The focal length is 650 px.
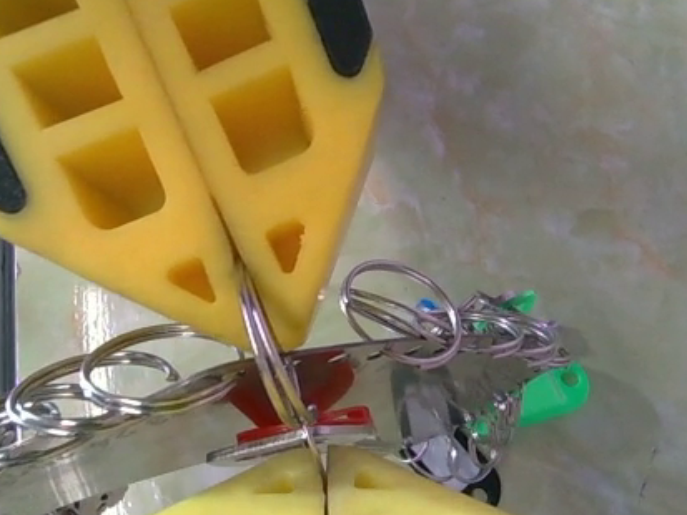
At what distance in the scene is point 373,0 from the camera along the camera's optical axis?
0.320 m

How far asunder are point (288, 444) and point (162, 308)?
0.033m

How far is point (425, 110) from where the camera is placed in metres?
0.294

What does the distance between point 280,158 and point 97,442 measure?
6.5 centimetres

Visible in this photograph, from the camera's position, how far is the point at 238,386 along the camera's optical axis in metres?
0.111

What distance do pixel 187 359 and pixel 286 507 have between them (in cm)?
18.7

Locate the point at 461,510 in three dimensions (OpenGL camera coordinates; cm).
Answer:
(1.3, -2.8, -7.4)

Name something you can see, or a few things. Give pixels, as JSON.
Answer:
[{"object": "keyring", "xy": [261, 338]}, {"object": "keys", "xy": [276, 411]}]

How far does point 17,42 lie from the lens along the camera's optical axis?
7.1 cm

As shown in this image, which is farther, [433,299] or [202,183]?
[433,299]

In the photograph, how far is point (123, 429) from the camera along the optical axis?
11.4cm

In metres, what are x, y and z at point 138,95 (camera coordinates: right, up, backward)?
(-0.024, 0.019, -0.074)

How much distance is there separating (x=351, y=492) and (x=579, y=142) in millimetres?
243

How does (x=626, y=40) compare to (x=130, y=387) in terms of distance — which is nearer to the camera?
(x=130, y=387)

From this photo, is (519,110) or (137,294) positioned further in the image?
(519,110)

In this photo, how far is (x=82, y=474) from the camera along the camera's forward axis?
0.383 ft

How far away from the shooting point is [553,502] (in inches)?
9.06

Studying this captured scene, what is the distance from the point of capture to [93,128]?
7.4 centimetres
